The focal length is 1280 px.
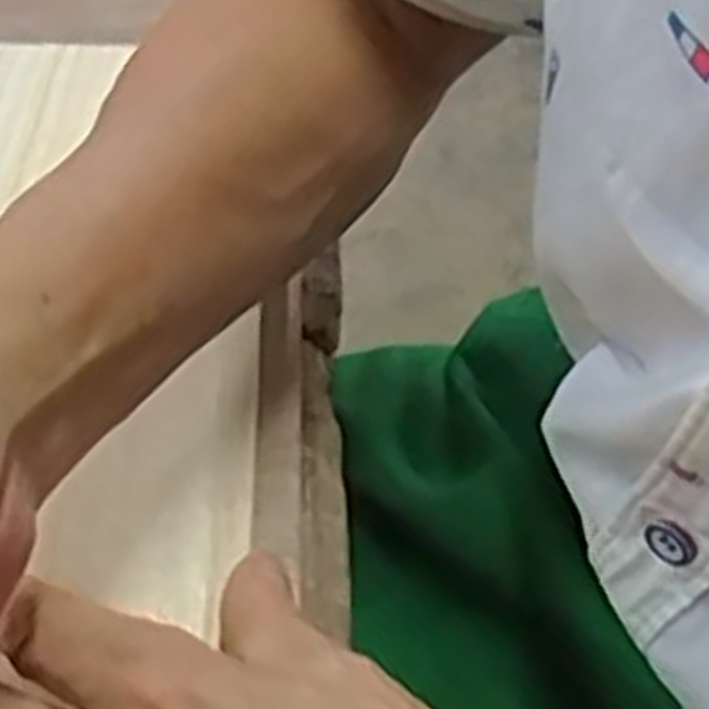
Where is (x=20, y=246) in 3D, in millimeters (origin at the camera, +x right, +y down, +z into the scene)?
(-73, -24, 279)

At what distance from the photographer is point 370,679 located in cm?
25.9

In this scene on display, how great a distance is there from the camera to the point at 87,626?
262 mm

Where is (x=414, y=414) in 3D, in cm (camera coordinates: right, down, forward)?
(2.0, 2.0, 44.0)

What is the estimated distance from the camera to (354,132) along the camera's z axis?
0.36m

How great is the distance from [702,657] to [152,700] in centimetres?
12.4

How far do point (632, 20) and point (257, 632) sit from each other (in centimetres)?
15.2

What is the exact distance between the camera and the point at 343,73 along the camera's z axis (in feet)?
1.18

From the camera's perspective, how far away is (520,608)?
35.9 centimetres

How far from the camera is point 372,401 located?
448 mm

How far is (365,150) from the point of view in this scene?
0.36 metres

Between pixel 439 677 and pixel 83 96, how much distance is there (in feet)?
0.84

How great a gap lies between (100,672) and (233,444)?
0.380ft

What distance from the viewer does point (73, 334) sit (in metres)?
0.27

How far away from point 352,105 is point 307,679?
170 millimetres

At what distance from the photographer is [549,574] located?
0.35 metres

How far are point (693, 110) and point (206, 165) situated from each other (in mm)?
133

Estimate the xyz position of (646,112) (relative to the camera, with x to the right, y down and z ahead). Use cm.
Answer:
(5.6, -4.6, 24.5)

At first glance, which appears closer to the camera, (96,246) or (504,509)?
(96,246)
